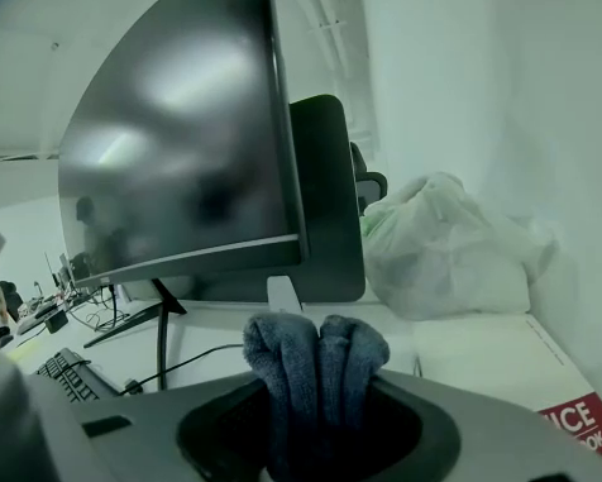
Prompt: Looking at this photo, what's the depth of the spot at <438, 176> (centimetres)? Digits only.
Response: 22.7

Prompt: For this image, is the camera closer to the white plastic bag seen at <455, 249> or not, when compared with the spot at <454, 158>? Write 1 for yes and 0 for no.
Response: 1

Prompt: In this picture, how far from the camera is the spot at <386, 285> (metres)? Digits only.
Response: 0.213

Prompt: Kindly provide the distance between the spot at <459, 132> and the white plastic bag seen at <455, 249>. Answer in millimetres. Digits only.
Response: 360

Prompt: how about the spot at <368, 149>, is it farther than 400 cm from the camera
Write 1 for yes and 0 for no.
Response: 0

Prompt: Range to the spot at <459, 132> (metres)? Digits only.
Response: 0.323

